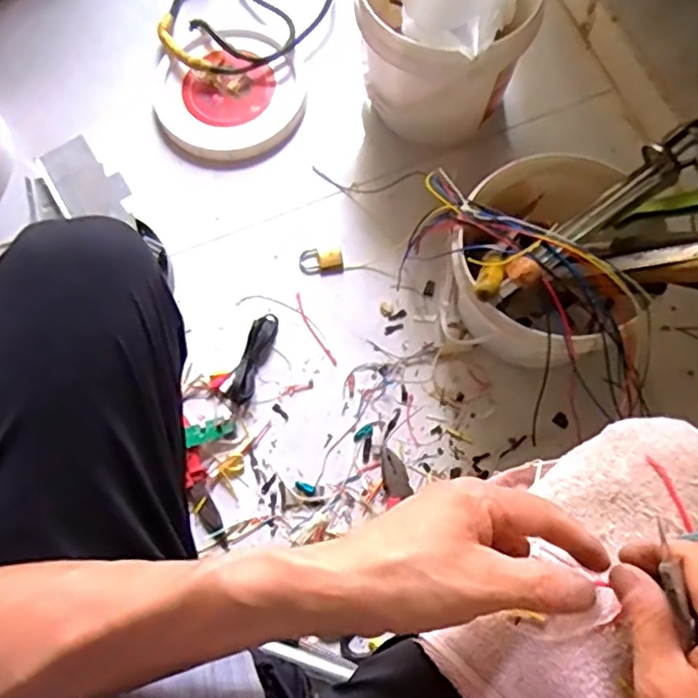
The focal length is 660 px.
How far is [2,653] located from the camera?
1.008 ft

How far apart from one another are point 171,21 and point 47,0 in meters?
0.207

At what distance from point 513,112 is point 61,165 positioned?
0.666 meters

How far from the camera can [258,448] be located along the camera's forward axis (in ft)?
2.716

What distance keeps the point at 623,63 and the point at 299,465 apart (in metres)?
0.733

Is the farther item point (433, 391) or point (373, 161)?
point (373, 161)

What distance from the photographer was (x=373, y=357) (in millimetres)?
858

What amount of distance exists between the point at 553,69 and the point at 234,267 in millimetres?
577

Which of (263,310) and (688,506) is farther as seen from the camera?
(263,310)

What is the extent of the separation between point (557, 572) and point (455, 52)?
608mm

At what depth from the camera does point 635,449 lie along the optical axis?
406 mm

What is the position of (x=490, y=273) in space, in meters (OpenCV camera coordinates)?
(0.151, -0.081, 0.698)

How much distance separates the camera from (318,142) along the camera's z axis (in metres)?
0.959

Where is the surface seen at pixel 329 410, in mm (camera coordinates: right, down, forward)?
(-25, 78, 838)

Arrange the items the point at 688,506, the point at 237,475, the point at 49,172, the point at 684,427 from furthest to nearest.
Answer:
the point at 49,172 → the point at 237,475 → the point at 684,427 → the point at 688,506

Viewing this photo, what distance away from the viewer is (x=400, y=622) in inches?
12.23

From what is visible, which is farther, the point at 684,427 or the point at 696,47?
the point at 696,47

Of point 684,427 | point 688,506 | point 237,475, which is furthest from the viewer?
point 237,475

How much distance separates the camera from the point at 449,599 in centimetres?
30.5

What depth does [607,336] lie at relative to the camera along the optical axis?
0.713m

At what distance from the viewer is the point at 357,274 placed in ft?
2.928

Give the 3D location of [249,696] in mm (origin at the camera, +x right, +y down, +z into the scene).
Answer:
(-57, 200, 376)

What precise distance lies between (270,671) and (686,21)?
0.963 metres
